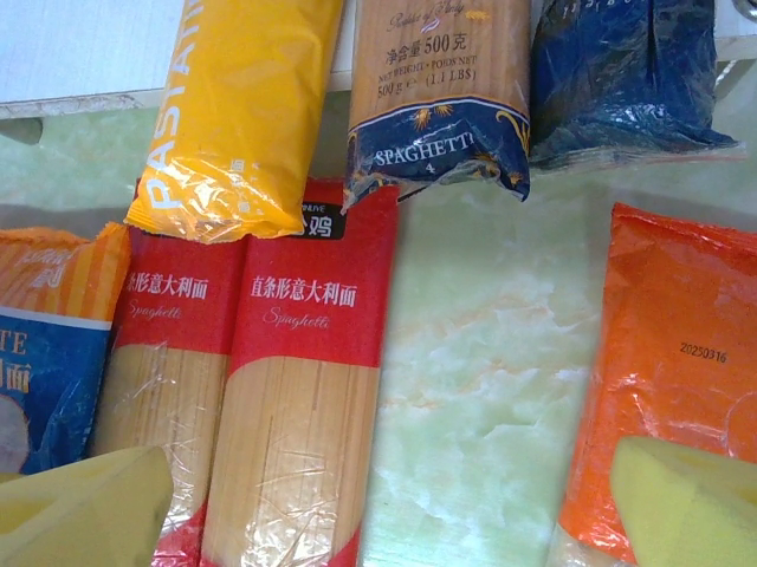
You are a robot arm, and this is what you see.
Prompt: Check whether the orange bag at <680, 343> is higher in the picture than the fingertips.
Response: yes

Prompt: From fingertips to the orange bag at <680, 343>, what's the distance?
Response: 15.7 cm

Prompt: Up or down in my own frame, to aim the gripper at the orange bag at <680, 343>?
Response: down

